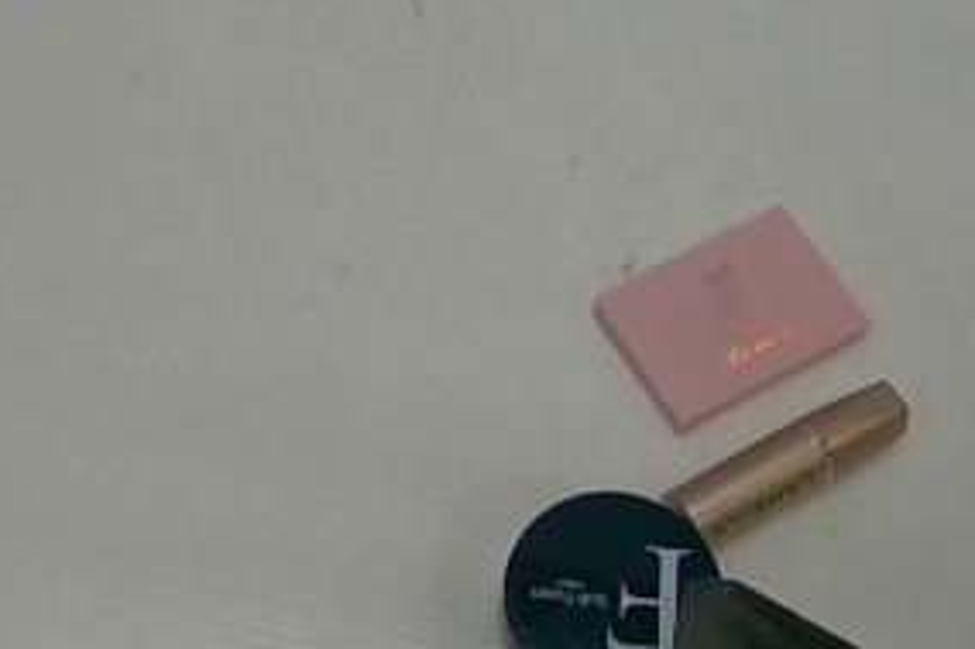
To fit around the palette at 729,317, the fingers should spread 5.1 centimeters.
The actual distance between the palette at 729,317 and the rose tube at 791,454 is close to 5.4 centimeters.
The z-distance from the camera to the blue compact at 609,595 is 38.3 centimeters.
Taking its longest dimension, the palette at 729,317 measures about 7.5 centimeters.
